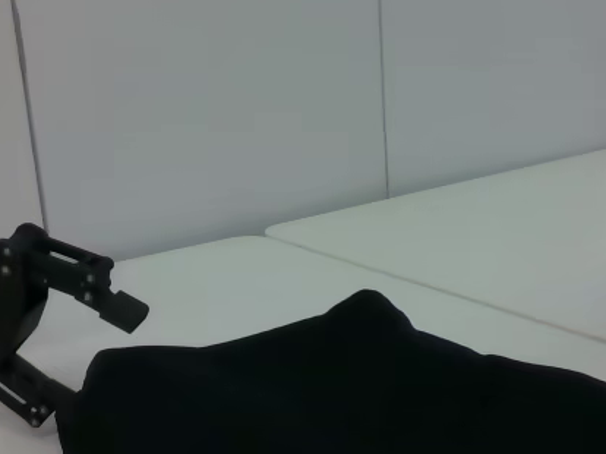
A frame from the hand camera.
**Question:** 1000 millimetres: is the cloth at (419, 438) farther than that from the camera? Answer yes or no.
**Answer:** No.

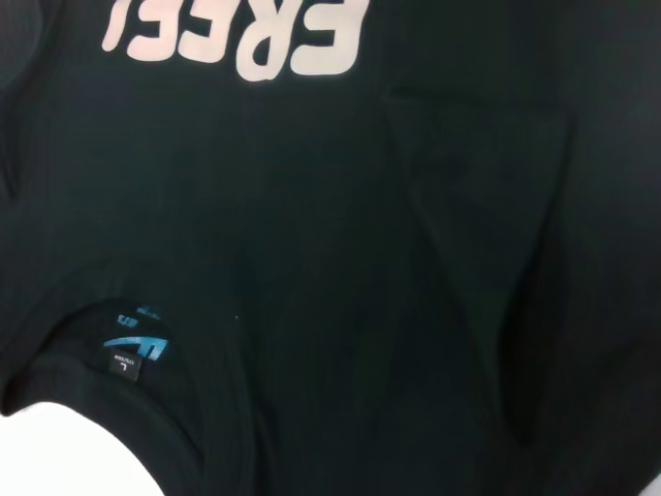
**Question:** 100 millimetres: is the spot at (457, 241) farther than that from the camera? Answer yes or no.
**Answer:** Yes.

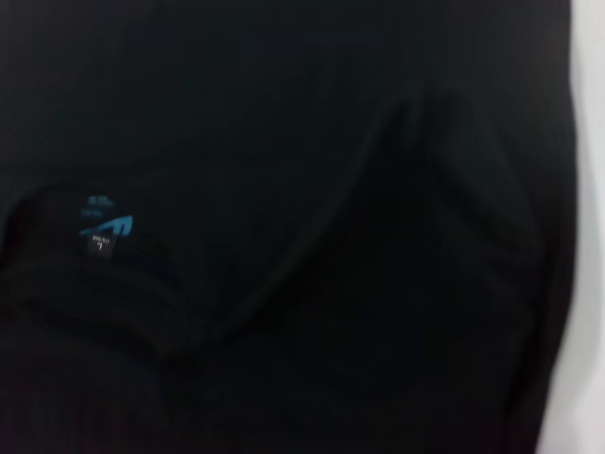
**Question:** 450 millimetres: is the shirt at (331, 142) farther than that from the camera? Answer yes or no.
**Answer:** No.

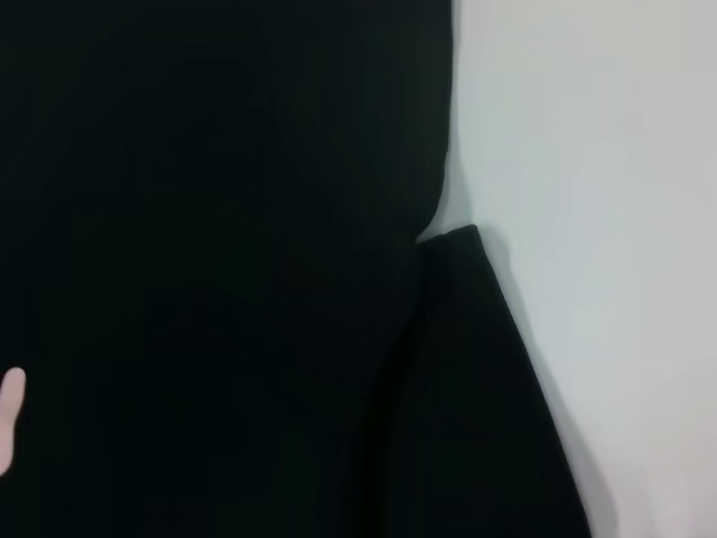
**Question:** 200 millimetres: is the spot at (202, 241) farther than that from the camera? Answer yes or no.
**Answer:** Yes.

